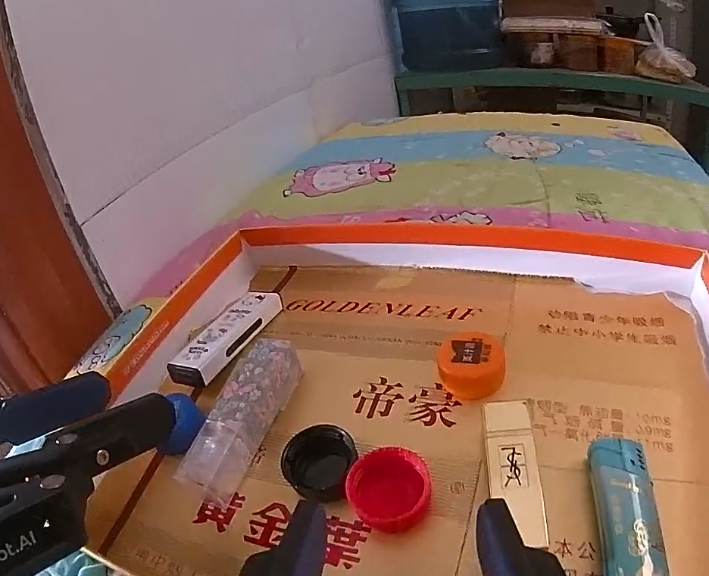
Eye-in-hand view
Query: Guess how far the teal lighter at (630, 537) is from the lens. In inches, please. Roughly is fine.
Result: 4 inches
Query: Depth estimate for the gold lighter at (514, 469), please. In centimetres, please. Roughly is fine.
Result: 14 centimetres
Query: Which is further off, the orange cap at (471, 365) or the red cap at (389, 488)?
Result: The orange cap
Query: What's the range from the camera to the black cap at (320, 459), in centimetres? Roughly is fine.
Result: 18 centimetres
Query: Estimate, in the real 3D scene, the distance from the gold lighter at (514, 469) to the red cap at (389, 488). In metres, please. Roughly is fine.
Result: 0.05 metres
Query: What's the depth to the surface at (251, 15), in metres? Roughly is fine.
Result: 0.51 metres
